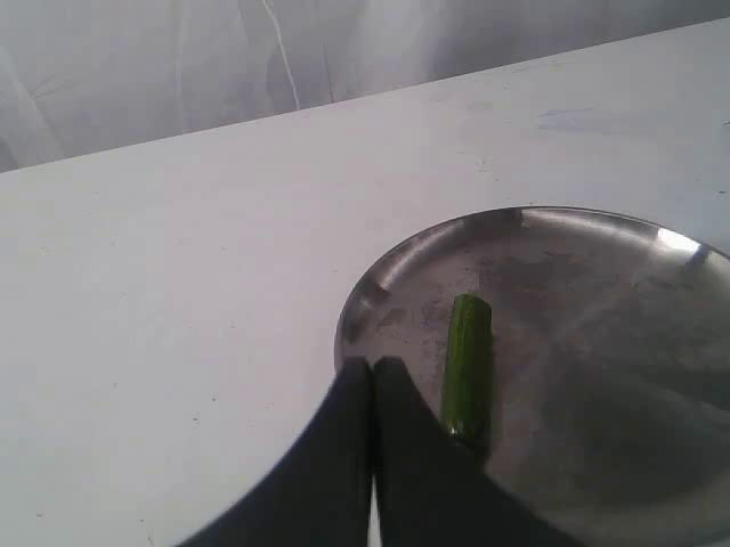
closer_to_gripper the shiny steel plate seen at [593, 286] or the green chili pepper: the green chili pepper
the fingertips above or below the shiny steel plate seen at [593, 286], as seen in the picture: below
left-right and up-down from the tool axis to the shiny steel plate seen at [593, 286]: right: 14.1 cm and down: 7.3 cm
